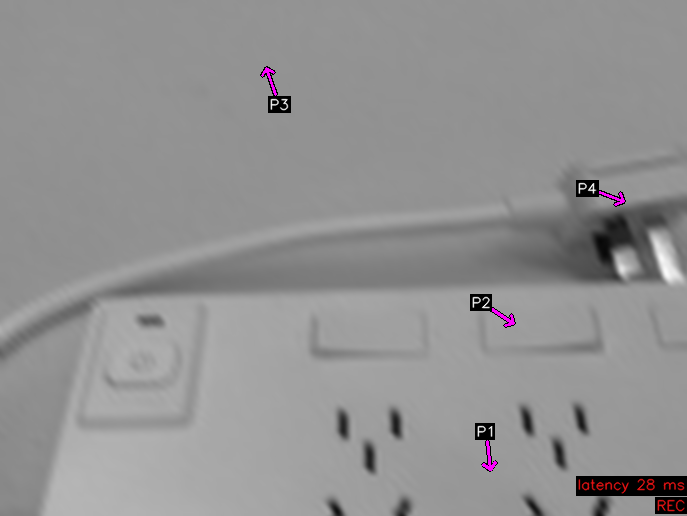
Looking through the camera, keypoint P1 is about 22.3 centimetres away.
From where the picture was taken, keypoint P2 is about 24.9 centimetres away.
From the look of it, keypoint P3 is 37.2 centimetres from the camera.
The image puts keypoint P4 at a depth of 27.0 centimetres.
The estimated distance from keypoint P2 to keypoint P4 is 5.2 centimetres.
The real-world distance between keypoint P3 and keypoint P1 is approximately 20.3 centimetres.
